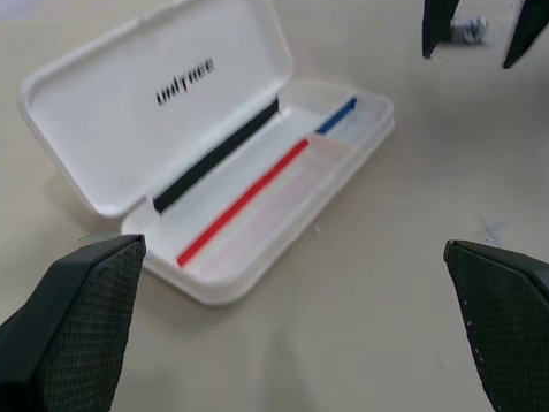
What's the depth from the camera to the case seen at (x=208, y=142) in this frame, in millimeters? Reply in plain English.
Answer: The distance between the lens and the case seen at (x=208, y=142) is 285mm.
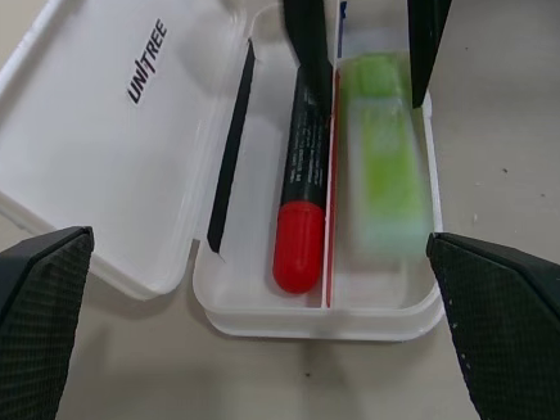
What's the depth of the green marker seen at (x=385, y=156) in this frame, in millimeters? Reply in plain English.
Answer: The distance between the lens and the green marker seen at (x=385, y=156) is 191mm.
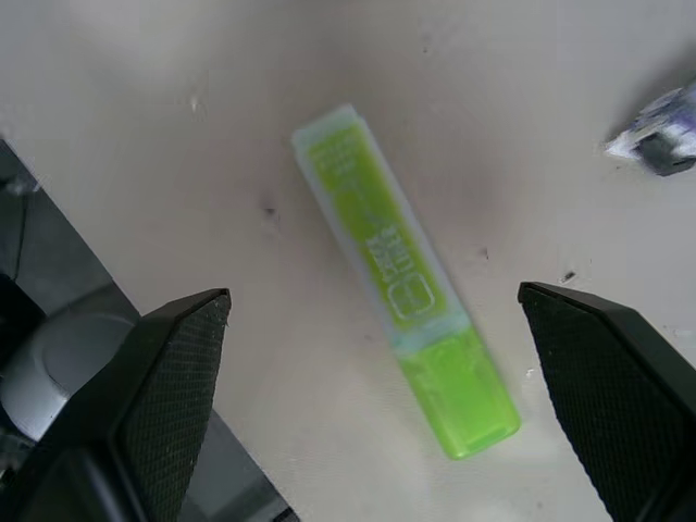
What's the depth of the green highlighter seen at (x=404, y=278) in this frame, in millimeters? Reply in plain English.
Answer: The distance between the lens and the green highlighter seen at (x=404, y=278) is 135mm.
